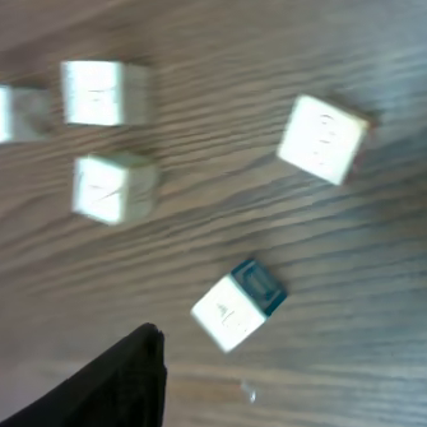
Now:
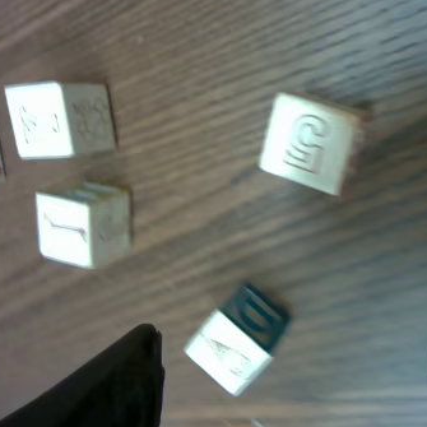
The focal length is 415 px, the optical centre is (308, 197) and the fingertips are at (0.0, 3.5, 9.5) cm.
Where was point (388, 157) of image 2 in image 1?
[388, 160]
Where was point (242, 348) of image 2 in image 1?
[242, 313]
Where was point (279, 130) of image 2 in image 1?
[298, 126]
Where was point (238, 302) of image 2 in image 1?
[243, 273]
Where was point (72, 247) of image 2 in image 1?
[104, 206]
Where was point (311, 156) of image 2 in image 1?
[323, 151]
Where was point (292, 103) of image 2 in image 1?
[312, 104]
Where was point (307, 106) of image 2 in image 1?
[325, 108]
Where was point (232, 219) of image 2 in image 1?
[246, 199]
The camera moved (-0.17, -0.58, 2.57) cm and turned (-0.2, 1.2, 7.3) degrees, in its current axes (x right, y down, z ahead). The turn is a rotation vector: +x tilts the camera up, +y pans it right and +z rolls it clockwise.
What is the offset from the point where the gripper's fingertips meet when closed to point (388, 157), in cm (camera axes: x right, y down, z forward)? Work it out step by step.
Same point in image 1: (388, 160)
Lens distortion: small
With the camera's turn undone = (388, 160) rotated by (0.2, -1.2, -7.3) degrees = (374, 149)
Disparity in x = 374 - 388 = -14 px
Pixels from centre = 374 - 308 = 66 px
Depth = (focal length · move right - pixels from centre · move ahead) / disparity = (415 · (-0.17) - 66 · 2.57) / (-14) = (-70.55 - 169.62) / (-14) = -240.17 / (-14) = 17.2 cm
Right of the camera = (x - centre x) · depth / focal length = (388 - 308) · 17.2 / 415 = 3.3 cm
Down from the camera = (y - centre y) · depth / focal length = (157 - 197) · 17.2 / 415 = -1.7 cm
From the fingertips = (right, down, depth) - fingertips = (3.3, -1.7, 17.2) - (0.0, 3.5, 9.5) = (3.3, -5.2, 7.7) cm
Is that point where the fingertips would close? no
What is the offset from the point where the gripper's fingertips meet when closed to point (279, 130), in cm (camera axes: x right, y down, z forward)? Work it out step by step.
Same point in image 1: (298, 126)
Lens distortion: small
With the camera's turn undone = (298, 126) rotated by (0.2, -1.2, -7.3) degrees = (280, 127)
Disparity in y = 127 - 130 = -3 px, too small to triangulate
Depth by eye ≈ 14.8 cm
Right of the camera = (x - centre x) · depth / focal length = (279 - 308) · 14.8 / 415 = -1.0 cm
Down from the camera = (y - centre y) · depth / focal length = (130 - 197) · 14.8 / 415 = -2.4 cm
From the fingertips = (right, down, depth) - fingertips = (-1.0, -2.4, 14.8) - (0.0, 3.5, 9.5) = (-1.0, -5.9, 5.3) cm
Is that point where the fingertips would close? no
